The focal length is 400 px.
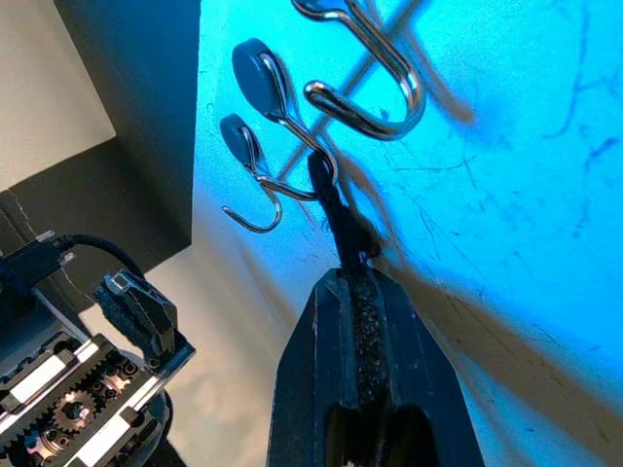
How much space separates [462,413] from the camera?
6.5 centimetres

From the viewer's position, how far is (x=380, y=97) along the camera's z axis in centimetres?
7.4

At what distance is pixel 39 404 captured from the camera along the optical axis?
0.410 feet

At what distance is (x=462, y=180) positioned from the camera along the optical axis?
2.79 inches

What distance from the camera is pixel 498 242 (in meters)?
0.073

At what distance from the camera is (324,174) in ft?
0.321

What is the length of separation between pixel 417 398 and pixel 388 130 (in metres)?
0.044

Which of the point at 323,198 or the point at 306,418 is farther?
the point at 323,198

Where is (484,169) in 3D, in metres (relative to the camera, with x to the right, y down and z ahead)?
(0.029, -0.010, 0.066)

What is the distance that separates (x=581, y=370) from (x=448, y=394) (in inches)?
1.16

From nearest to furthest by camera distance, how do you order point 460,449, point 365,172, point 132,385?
point 460,449
point 365,172
point 132,385

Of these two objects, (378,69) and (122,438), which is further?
(122,438)

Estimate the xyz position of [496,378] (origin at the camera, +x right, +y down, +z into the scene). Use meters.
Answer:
(0.047, 0.038, 0.100)

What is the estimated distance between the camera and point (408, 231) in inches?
3.67

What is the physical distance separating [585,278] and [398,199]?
3.8 cm

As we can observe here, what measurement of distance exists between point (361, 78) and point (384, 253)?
4.9 centimetres

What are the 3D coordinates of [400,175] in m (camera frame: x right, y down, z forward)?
(0.019, -0.011, 0.084)

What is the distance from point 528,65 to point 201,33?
9.8 cm

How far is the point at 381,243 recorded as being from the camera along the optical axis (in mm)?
106

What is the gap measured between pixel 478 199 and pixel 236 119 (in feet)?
0.282

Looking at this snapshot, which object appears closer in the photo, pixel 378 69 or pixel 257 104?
pixel 378 69

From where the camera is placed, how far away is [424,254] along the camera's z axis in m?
0.093

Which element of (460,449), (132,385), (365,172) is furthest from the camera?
(132,385)
